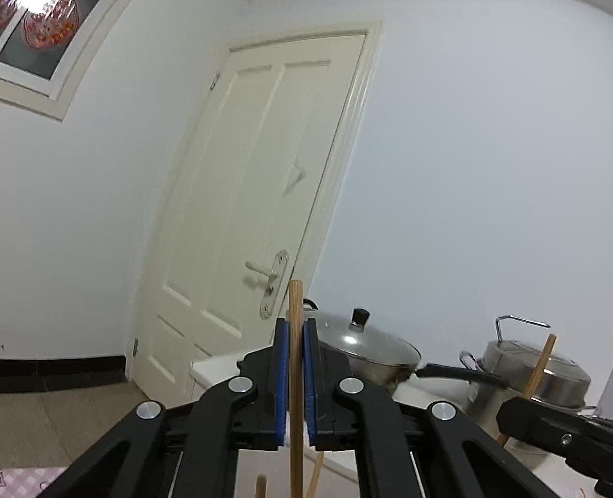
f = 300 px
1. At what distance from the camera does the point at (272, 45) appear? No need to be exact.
1.26 meters
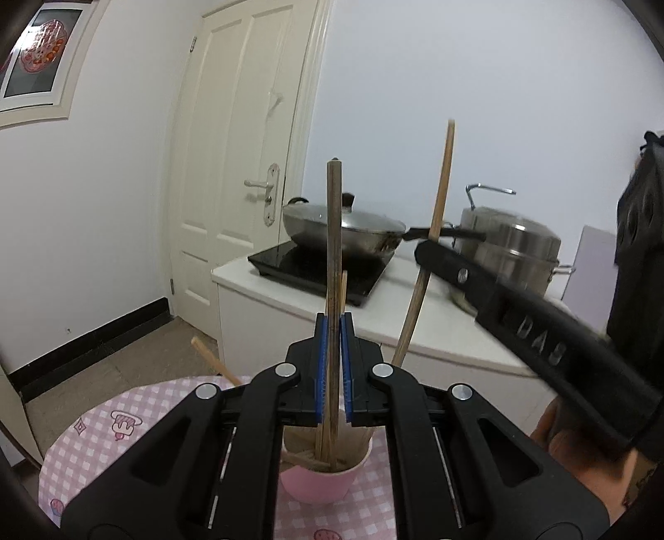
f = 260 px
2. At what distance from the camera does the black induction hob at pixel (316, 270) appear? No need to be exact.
0.56 meters
